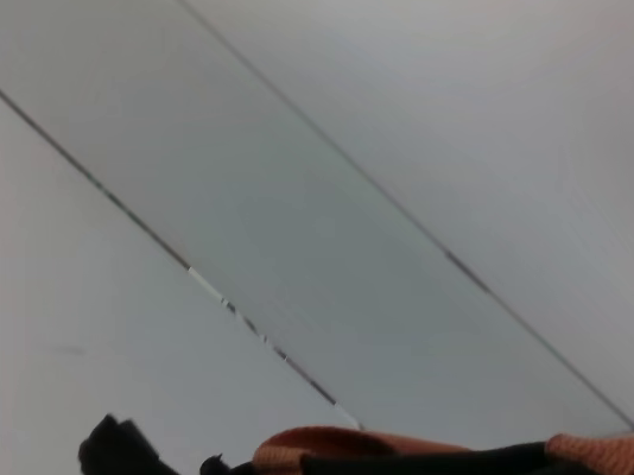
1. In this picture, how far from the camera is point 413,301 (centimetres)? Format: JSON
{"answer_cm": 65.8}
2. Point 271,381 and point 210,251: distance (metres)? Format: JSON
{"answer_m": 0.187}
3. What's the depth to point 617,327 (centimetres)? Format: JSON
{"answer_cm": 52.0}
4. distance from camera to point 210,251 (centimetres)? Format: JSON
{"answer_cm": 84.8}
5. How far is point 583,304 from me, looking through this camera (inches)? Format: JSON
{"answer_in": 20.8}
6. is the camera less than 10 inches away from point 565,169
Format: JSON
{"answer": false}
